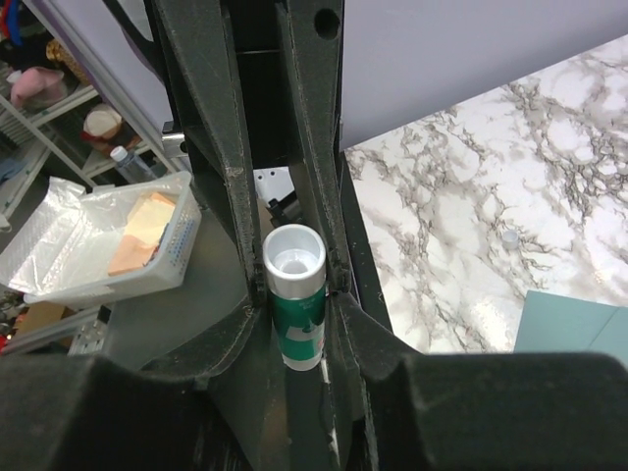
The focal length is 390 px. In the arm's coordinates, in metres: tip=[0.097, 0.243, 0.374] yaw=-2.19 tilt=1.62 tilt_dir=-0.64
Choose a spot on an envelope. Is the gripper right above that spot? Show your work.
Envelope: at (556, 323)
Going straight down, the gripper lands at: (300, 288)
Offset right in the picture: about 0.165 m
Offset up in the picture: about 0.141 m, after correcting for the viewing angle (in raw pixels, the point is below the landing spot)
Picture right, in the arm's axes = (cos(yaw), sin(yaw)) = (cos(-2.19), sin(-2.19)) = (-0.580, -0.814)
Picture up, in the arm's axes = (-sin(yaw), cos(yaw)) = (0.814, -0.580)
Move = offset right * picture right + offset up * picture up = 0.165 * (-0.580, -0.814) + 0.141 * (0.814, -0.580) = (0.019, -0.216) m
Target = tip + move = (0.097, 0.243) + (0.019, -0.216) = (0.116, 0.027) m
Length of the move = sqrt(0.019^2 + (-0.216)^2) = 0.217 m
Lined up (within 0.02 m)? 0.217 >= 0.02, so no
